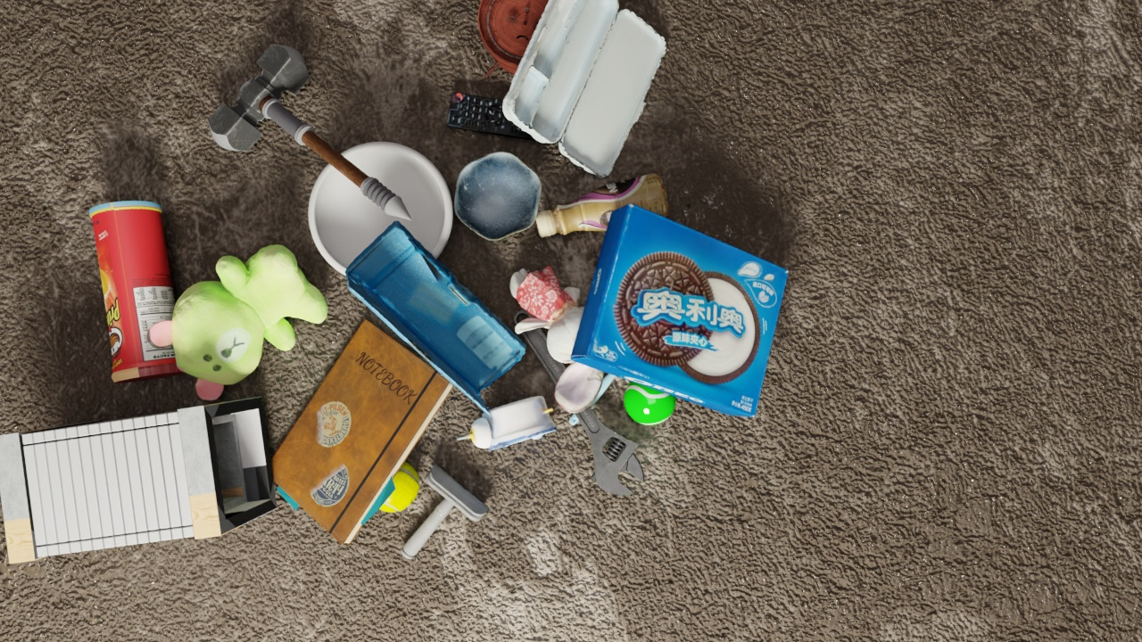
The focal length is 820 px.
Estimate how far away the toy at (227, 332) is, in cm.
100.8
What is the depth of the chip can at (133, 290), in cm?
101.5
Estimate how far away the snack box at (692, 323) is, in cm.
99.5
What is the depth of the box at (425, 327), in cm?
96.7
